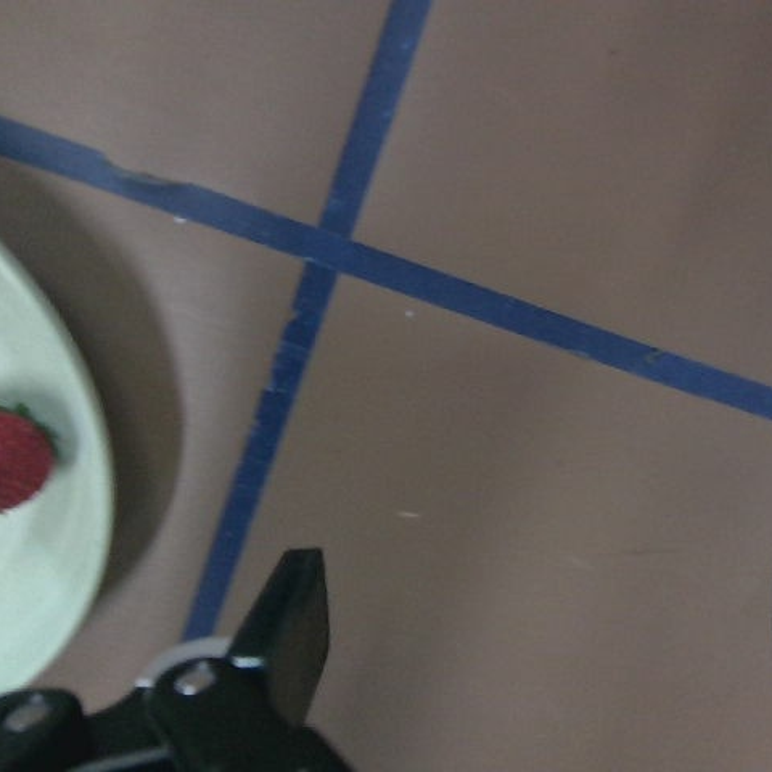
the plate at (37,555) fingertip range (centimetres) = 16
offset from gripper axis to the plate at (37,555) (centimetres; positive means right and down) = -15, 3
